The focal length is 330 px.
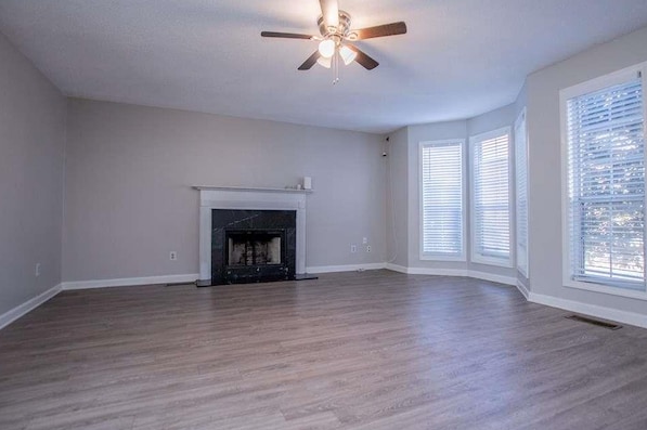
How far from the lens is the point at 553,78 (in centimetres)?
348

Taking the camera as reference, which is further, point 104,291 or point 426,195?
point 426,195

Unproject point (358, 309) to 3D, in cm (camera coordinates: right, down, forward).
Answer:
(36, 99, 349)

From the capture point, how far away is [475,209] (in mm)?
5229

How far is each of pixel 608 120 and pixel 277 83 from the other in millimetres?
3366

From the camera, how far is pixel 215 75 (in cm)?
369

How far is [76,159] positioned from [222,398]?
13.6ft

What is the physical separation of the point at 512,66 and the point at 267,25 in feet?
8.46

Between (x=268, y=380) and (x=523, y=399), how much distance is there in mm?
1388

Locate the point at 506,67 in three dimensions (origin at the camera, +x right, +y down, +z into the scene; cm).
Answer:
(196, -158, 353)

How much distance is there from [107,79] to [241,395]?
3.80 meters

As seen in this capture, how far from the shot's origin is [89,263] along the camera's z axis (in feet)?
14.6

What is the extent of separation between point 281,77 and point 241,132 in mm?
1745

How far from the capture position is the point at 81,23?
2711mm

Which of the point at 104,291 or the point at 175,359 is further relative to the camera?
the point at 104,291

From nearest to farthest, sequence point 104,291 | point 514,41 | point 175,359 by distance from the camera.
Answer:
1. point 175,359
2. point 514,41
3. point 104,291

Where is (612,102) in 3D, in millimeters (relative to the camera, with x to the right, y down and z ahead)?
(2665, -1038, 3028)

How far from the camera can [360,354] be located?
7.60 ft

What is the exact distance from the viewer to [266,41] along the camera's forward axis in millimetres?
2995

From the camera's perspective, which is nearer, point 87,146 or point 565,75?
point 565,75

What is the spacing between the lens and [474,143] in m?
5.22

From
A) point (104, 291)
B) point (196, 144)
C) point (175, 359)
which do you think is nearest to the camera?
point (175, 359)

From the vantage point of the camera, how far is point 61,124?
424 centimetres
